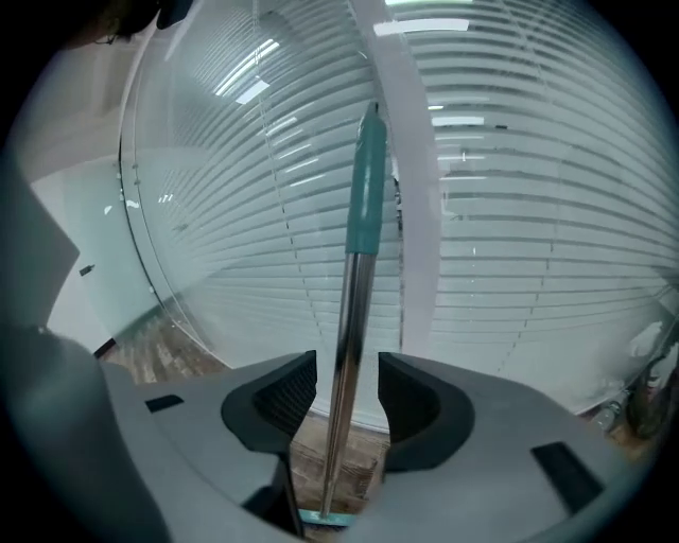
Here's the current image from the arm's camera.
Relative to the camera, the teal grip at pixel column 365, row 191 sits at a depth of 10.3cm.
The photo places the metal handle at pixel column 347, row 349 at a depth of 10.8cm.
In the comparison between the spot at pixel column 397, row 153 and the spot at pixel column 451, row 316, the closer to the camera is the spot at pixel column 397, row 153.
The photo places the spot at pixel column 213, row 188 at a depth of 23.2cm.
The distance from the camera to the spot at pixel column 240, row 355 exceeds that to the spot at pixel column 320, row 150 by 38.2cm.
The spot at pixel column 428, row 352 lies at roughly 20.4cm from the camera.
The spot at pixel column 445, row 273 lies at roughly 15.1cm from the camera.
